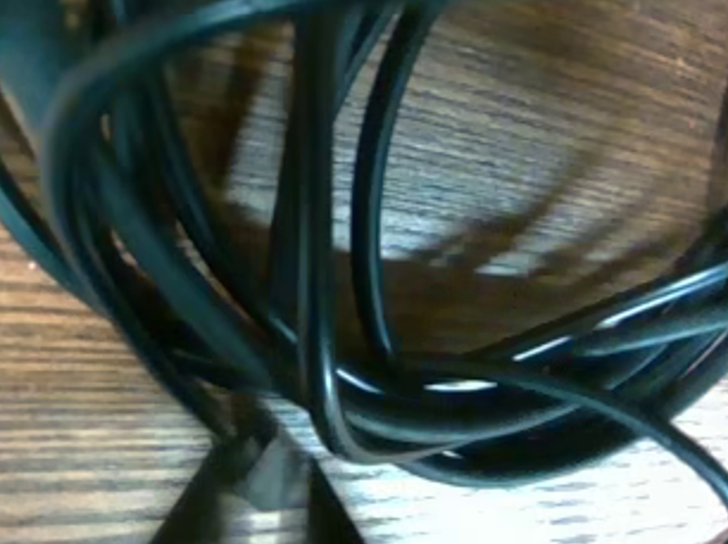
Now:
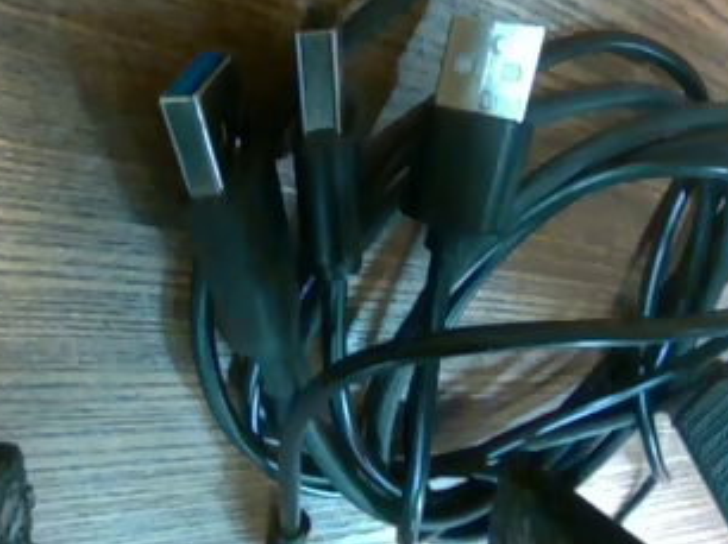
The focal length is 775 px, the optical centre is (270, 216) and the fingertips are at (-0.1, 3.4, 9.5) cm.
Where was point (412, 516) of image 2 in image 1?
[321, 388]
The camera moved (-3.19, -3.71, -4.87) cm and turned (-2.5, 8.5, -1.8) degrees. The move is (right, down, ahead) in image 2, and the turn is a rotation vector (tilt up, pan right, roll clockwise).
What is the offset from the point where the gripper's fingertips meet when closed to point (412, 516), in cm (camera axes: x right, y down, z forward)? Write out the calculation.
In image 1: (321, 388)
Lens distortion: small
Corrected for the turn = (321, 388) rotated by (2.5, -8.5, 1.8) degrees = (201, 353)
Parallax in x = 201 - 412 = -211 px
Pixels from centre = 201 - 270 = -69 px
Depth = (focal length × move right - pixels from centre × move ahead) / parallax = (775 × (-3.19) - (-69) × (-4.87)) / (-211) = (-2472.25 - 336.03) / (-211) = -2808.28 / (-211) = 13.3 cm
Right of the camera = (x - centre x) × depth / focal length = (412 - 270) × 13.3 / 775 = 2.4 cm
Down from the camera = (y - centre y) × depth / focal length = (516 - 216) × 13.3 / 775 = 5.1 cm
Offset = (right, down, depth) - fingertips = (2.4, 5.1, 13.3) - (-0.1, 3.4, 9.5) = (2.5, 1.7, 3.8) cm
If I closed now, would that point be between the fingertips? no
